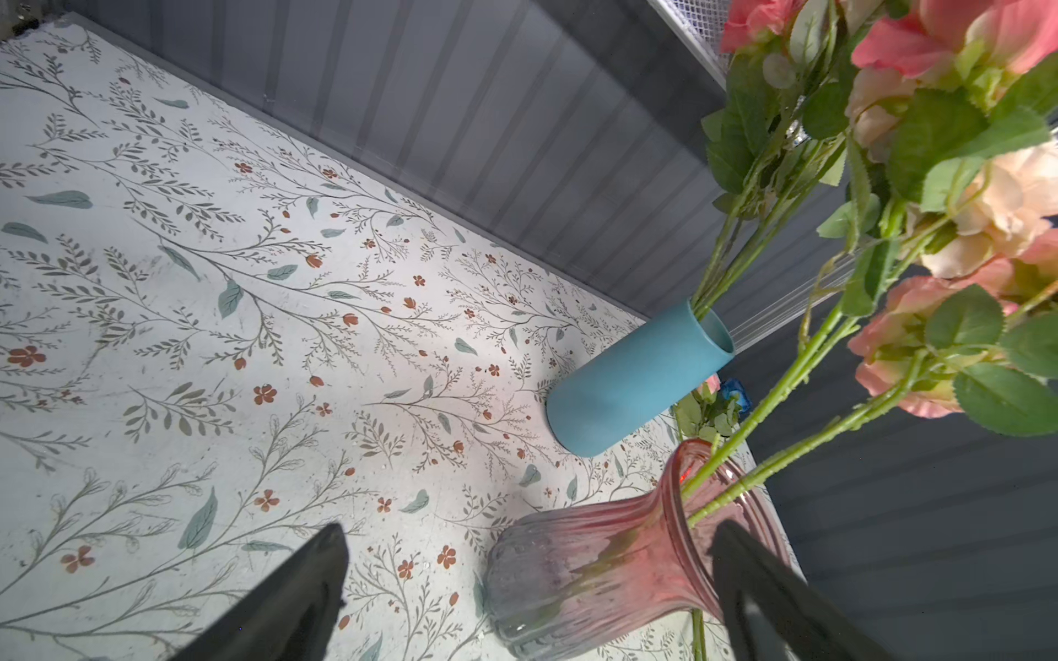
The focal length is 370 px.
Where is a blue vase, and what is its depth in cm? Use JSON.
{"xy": [674, 352], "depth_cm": 35.7}
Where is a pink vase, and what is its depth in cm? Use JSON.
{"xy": [589, 570], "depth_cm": 25.1}
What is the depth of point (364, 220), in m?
0.469
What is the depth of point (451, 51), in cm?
45.8
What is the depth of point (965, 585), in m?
0.517
